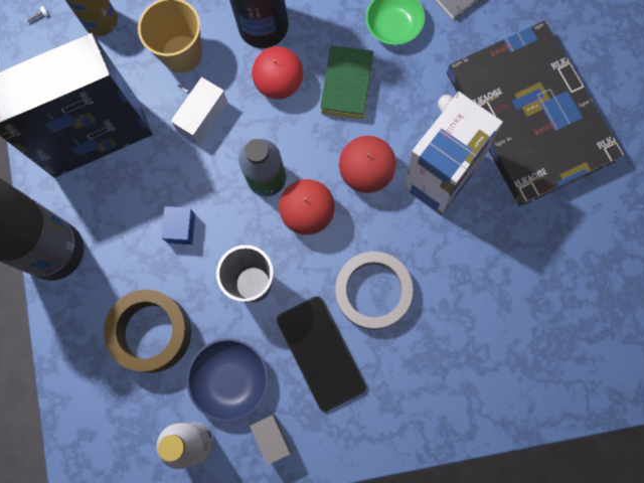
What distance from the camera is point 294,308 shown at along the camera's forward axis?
110.8 centimetres

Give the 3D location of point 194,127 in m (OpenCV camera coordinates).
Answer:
(-0.178, -0.160, 1.126)

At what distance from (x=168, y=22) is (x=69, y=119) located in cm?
23.8

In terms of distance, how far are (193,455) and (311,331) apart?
233 mm

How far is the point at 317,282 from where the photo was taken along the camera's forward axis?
112.3 cm

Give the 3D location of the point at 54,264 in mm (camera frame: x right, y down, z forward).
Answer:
(-356, 30, 1070)

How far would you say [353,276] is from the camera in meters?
1.12

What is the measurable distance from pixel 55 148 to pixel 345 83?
411 millimetres

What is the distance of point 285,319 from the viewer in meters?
1.11

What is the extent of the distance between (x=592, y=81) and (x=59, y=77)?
28.87 inches

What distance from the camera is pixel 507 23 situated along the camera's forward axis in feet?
3.91

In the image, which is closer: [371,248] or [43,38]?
[371,248]

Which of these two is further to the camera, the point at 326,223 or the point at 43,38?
the point at 43,38

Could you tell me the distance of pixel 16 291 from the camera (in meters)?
2.07

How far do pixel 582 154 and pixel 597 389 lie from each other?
31.9 centimetres

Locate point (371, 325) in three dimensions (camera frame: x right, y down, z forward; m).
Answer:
(0.067, 0.113, 1.084)

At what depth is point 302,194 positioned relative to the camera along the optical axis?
1076mm

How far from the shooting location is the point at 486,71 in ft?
3.75

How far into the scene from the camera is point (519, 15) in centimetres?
119.3

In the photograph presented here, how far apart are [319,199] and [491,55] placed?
0.33m
